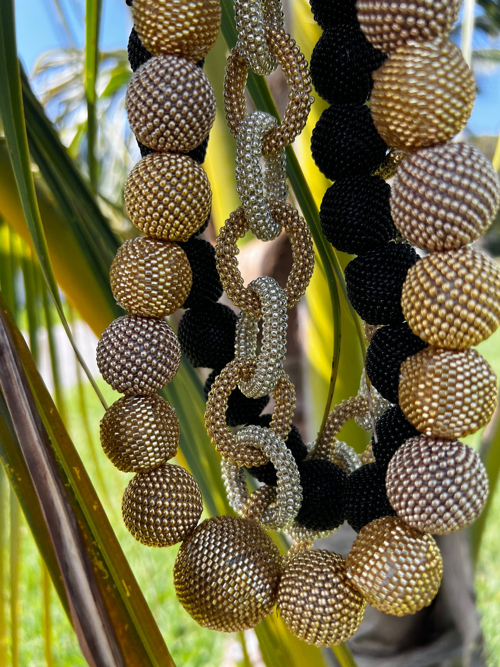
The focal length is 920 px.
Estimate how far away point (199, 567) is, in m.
0.245
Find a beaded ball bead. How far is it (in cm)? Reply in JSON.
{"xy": [228, 574], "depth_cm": 24.3}
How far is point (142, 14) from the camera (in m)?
0.232
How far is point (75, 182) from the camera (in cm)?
29.6
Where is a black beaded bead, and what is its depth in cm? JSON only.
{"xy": [379, 282], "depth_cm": 24.4}
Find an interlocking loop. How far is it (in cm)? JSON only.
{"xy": [256, 177], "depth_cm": 24.8}
